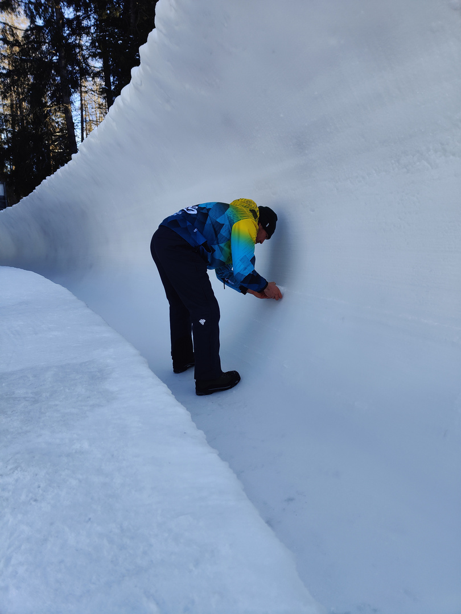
* **the geometric pattern jacket at pixel (223,239) distance from lens:** 3.79 m.
* **the spot at pixel (311,314) depth (from camera):** 3.60 m.
* **the black ski pants at pixel (189,303) distance from the geometric pattern jacket at pixel (223,239):** 0.50 m.
* **the jacket sleeve at pixel (245,258) depth:** 3.60 m.
* **the boot sole at pixel (215,389) distance from lens:** 3.69 m.
* **estimated depth of the spot at pixel (346,81):** 3.10 m.
* **the boot sole at pixel (215,389) to the jacket sleeve at pixel (245,258) dist:** 0.88 m.
* **the black winter boot at pixel (217,383) depth from viewpoint:** 3.69 m.
